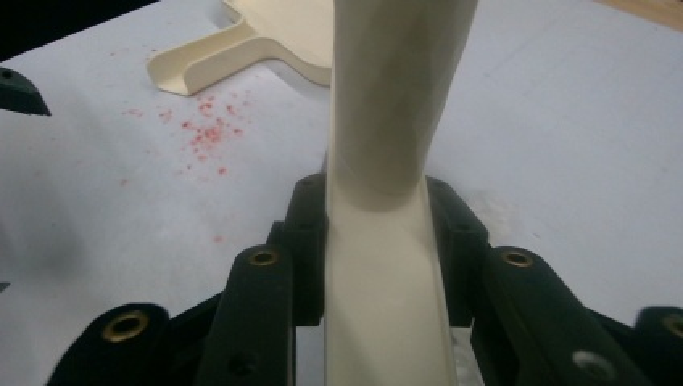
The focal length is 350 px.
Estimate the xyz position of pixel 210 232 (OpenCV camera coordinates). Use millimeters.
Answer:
(-69, 21, 185)

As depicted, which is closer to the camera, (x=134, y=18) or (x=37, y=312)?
(x=37, y=312)

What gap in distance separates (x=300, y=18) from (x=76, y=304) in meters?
0.26

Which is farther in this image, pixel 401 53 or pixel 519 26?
pixel 519 26

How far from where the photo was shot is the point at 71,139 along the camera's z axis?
0.23m

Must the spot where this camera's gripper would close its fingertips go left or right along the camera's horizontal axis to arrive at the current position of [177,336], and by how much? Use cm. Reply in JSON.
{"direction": "left", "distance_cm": 3.9}

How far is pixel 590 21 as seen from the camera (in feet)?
0.93

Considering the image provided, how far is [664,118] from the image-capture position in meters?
0.22

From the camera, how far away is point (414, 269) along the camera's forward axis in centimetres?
8.2

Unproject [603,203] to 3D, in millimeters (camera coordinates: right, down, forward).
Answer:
(142, 6, 189)

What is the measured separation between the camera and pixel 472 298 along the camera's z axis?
79 mm

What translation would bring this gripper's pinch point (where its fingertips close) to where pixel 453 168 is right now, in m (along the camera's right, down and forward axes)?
(0.057, -0.021, 0.092)

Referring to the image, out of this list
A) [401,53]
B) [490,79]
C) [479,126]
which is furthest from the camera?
[490,79]

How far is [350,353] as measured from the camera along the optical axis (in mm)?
71

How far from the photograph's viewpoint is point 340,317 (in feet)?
0.25

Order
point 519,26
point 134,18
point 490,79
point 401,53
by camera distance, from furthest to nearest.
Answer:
point 134,18, point 519,26, point 490,79, point 401,53

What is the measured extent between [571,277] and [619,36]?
0.22m

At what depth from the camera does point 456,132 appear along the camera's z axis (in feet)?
0.72

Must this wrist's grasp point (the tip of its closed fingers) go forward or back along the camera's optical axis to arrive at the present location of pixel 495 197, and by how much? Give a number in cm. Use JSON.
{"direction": "forward", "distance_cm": 7.9}

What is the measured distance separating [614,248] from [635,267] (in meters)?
0.01

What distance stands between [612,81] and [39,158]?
15.12 inches

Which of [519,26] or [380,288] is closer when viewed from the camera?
[380,288]

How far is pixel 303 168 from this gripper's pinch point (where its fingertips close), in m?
0.10

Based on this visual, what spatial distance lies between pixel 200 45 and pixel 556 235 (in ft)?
0.84

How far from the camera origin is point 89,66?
0.27 m

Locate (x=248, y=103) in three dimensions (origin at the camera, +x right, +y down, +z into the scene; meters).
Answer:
(-0.063, -0.061, 0.239)

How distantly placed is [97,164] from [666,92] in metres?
0.37
